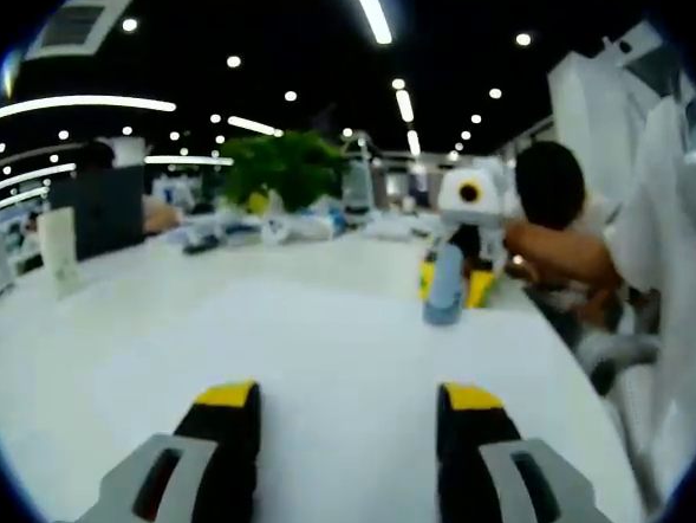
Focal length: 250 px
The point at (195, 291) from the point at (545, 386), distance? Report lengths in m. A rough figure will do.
It's about 0.34 meters.
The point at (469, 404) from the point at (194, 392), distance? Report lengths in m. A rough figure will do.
It's about 0.14 meters.
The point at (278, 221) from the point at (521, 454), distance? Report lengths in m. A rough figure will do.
It's about 0.52 meters.
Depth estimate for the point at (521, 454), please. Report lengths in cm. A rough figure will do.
Around 5 centimeters.
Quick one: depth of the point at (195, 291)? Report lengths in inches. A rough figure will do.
The point at (195, 291) sits about 10 inches away.
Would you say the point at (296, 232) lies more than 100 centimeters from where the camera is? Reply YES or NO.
NO.
